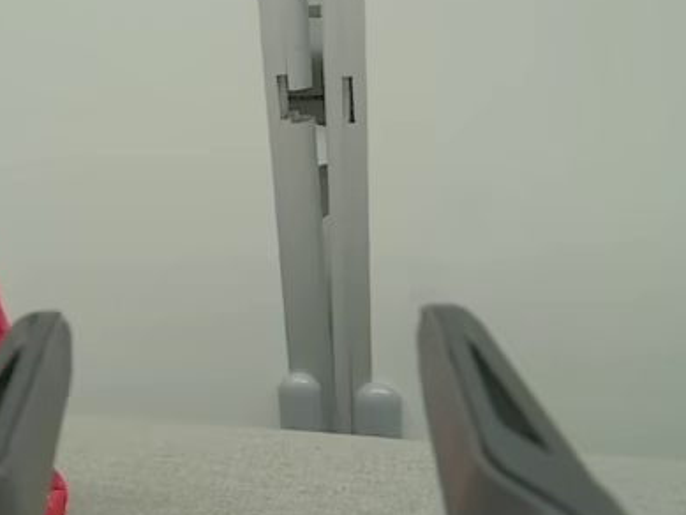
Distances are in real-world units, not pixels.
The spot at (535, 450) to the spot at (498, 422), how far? ~0.5 cm
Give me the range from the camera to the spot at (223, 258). ~74.8 cm
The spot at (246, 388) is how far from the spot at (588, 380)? ~28.8 cm
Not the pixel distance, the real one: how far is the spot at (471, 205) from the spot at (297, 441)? ~28.9 cm
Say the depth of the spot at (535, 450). ~8.7 cm
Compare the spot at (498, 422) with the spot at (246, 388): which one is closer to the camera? the spot at (498, 422)
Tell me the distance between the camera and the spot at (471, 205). ~68.8 cm
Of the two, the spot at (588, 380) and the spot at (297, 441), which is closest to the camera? the spot at (297, 441)
